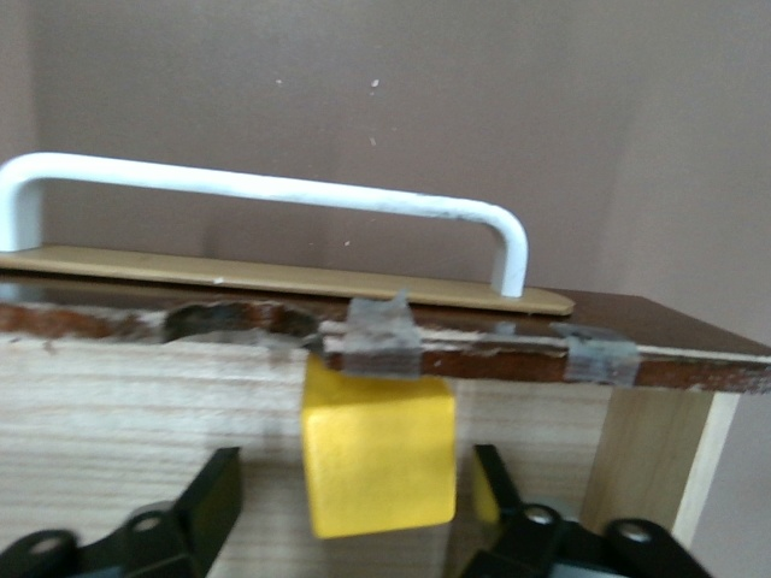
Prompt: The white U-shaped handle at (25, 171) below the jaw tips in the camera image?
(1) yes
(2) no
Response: 2

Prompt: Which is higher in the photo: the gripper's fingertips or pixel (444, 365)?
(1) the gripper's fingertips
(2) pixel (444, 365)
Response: 2

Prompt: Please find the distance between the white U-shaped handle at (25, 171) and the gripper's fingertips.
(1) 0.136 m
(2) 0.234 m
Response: 1

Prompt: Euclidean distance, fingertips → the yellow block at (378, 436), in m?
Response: 0.030 m

